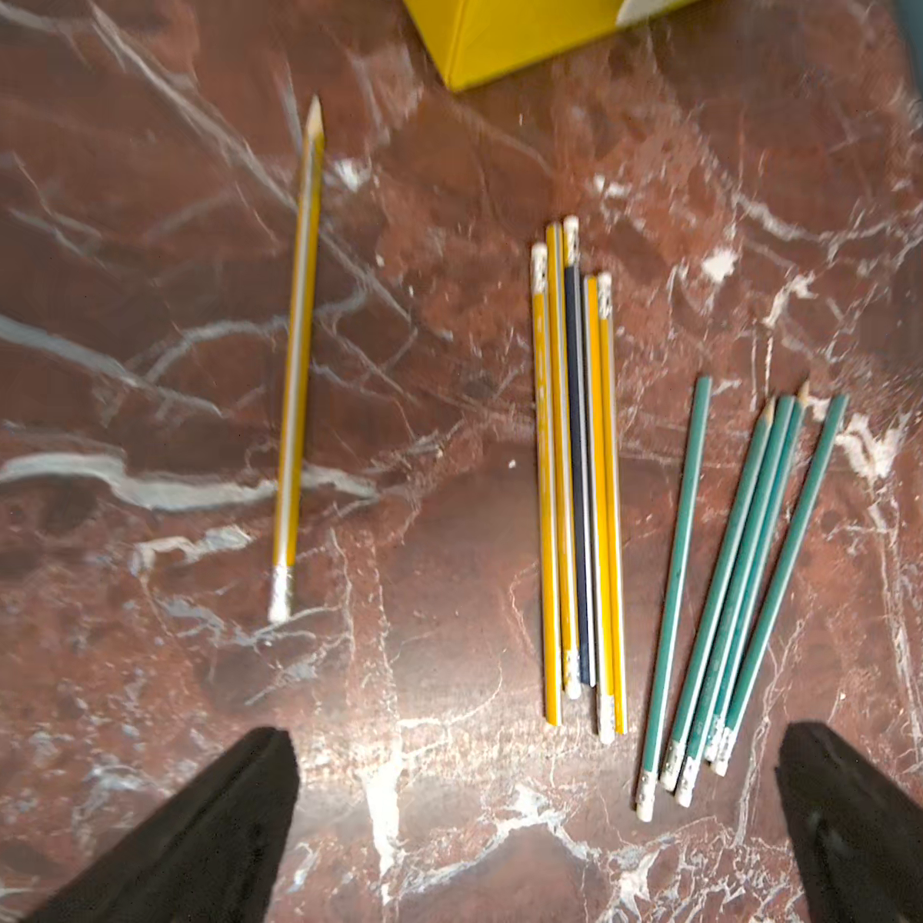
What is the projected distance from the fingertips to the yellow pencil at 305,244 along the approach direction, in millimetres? 143 mm or so.
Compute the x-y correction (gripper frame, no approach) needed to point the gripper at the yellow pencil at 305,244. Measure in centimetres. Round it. You'd move 9 cm left and 7 cm up.
